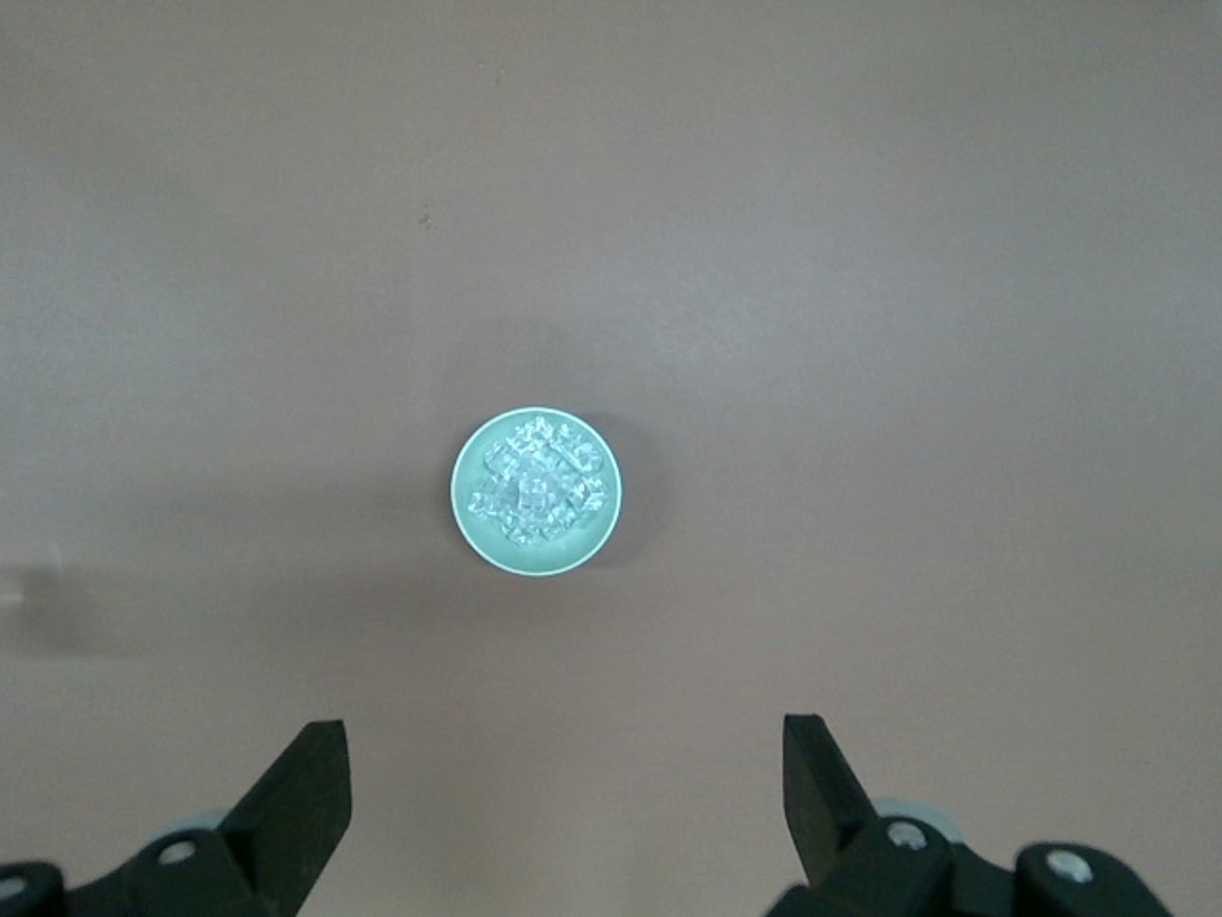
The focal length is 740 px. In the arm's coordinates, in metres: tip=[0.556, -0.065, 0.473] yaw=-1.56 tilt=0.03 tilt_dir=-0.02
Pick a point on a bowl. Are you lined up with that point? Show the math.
Bowl: at (545, 558)
Spot straight below the gripper: (596, 488)
Offset right in the image ~ -0.044 m
Offset up in the image ~ -0.058 m
Image right, in the arm's axes = (cos(yaw), sin(yaw)) = (cos(-1.56), sin(-1.56)) = (0.011, -1.000)
Image up, in the arm's axes = (-sin(yaw), cos(yaw)) = (1.000, 0.011)
Move = offset right * image right + offset up * image up = -0.044 * (0.011, -1.000) + (-0.058) * (1.000, 0.011) = (-0.058, 0.043) m
Goal = tip + move = (0.556, -0.065) + (-0.058, 0.043) = (0.498, -0.022) m
Length of the move = sqrt((-0.058)**2 + 0.043**2) = 0.072 m
Lined up (within 0.02 m)? 0.072 >= 0.02, so no
